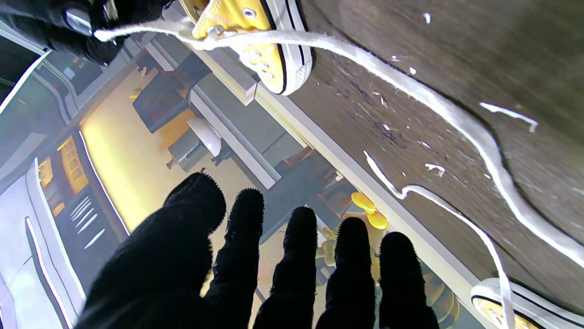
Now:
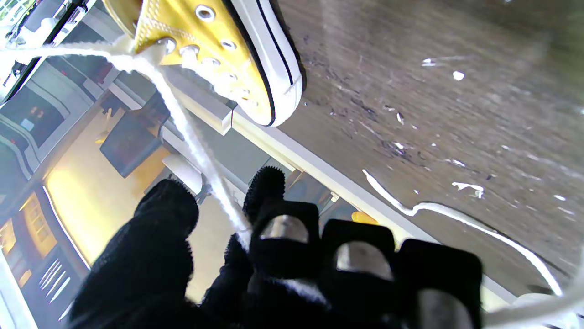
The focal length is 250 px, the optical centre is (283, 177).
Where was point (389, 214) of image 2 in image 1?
[384, 197]
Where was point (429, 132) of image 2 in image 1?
[403, 116]
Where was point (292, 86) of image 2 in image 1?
[303, 66]
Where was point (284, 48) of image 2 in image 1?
[301, 36]
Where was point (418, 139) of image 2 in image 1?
[397, 122]
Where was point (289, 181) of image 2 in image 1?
[299, 157]
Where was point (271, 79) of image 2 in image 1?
[285, 57]
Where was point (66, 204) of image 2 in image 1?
[99, 150]
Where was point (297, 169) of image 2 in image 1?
[308, 146]
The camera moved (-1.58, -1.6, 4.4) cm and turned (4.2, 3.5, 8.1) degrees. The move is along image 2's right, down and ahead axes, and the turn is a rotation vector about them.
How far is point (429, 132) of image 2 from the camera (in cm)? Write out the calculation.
Match in image 1: (403, 116)
Lens distortion: small
Without the rotation = (403, 116) rotated by (-4.2, -3.5, -8.1) degrees = (375, 122)
Disparity in x = 375 - 429 = -54 px
Pixels from centre = 375 - 283 = 92 px
Depth = (focal length * move right - pixels from centre * move ahead) / disparity = (250 * (-1.58) - 92 * 4.4) / (-54) = (-395 - 404.8) / (-54) = -799.8 / (-54) = 14.8 cm
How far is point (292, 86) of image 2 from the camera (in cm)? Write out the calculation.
Match in image 1: (303, 66)
Lens distortion: small
Without the rotation = (303, 66) rotated by (-4.2, -3.5, -8.1) degrees = (273, 87)
Disparity in x = 273 - 292 = -19 px
Pixels from centre = 273 - 283 = -10 px
Depth = (focal length * move right - pixels from centre * move ahead) / disparity = (250 * (-1.58) - (-10) * 4.4) / (-19) = (-395 - (-44)) / (-19) = -351 / (-19) = 18.5 cm
